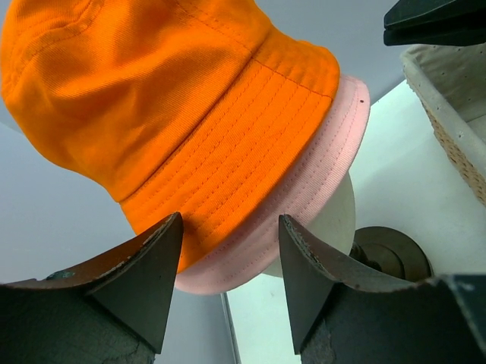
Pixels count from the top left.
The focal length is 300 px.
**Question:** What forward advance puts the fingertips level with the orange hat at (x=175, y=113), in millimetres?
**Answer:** Close to 36 mm.

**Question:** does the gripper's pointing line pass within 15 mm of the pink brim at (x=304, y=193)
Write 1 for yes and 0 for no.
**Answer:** 0

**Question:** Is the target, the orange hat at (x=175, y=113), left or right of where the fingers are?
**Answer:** Left.

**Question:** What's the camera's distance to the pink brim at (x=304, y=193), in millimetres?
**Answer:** Roughly 142 mm.

